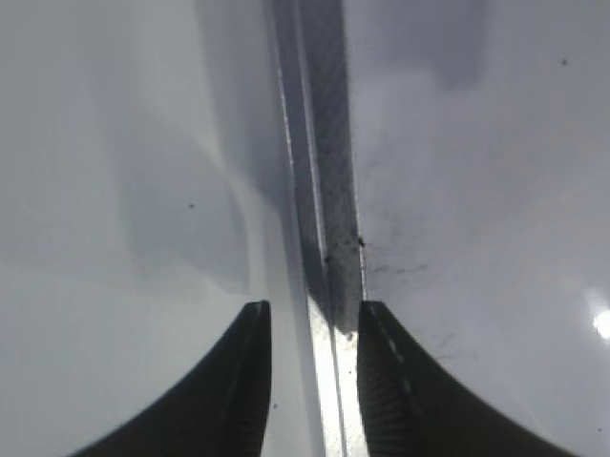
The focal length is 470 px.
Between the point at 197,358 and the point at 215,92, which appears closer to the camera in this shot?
the point at 215,92

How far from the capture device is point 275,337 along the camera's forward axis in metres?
0.134

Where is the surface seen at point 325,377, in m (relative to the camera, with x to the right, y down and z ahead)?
(0.006, 0.043, 0.139)

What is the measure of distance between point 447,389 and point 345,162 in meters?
0.058

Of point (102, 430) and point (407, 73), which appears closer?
point (407, 73)

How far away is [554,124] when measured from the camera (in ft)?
0.392

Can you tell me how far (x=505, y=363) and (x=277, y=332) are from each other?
70 millimetres

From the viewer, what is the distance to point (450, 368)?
0.464 feet

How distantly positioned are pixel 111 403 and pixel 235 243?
0.058m

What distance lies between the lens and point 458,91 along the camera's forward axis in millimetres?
113

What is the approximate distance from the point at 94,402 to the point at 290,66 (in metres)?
0.105

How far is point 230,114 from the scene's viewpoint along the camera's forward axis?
11.2 cm

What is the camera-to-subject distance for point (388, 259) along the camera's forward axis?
0.414ft

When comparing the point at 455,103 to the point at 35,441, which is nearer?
the point at 455,103

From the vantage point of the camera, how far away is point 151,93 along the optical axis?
0.108 metres

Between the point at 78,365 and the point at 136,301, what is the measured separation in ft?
0.081

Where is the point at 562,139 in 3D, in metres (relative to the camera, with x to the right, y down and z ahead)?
(0.066, -0.023, 0.121)

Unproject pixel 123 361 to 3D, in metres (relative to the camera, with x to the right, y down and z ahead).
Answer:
(-0.049, 0.036, 0.130)

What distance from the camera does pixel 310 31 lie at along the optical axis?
10.5 centimetres

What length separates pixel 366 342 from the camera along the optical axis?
0.344 ft

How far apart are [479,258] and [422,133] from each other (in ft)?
0.130
